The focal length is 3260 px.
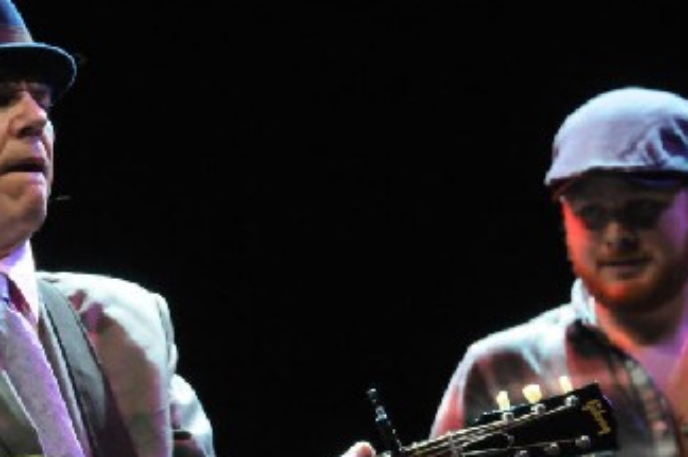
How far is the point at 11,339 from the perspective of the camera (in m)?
6.45

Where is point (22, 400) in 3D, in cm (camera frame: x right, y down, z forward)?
(-63, 33, 633)

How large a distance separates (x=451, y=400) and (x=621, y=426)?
1.41 feet

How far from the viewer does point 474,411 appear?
718cm

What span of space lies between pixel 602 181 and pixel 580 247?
0.17 meters

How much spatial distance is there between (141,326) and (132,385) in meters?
0.22

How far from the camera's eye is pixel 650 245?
715 cm

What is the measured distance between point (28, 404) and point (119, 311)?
64cm

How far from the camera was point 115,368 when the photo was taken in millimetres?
6768

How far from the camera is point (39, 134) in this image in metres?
6.71

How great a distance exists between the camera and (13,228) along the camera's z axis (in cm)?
661

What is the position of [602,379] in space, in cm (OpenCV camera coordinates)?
(57, 33, 720)

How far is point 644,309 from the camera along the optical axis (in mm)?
7241

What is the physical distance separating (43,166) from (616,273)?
4.34ft

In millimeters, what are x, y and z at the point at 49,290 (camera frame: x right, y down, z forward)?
(-623, 130, 6901)

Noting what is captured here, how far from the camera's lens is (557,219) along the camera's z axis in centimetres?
1112

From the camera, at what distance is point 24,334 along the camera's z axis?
21.3 ft
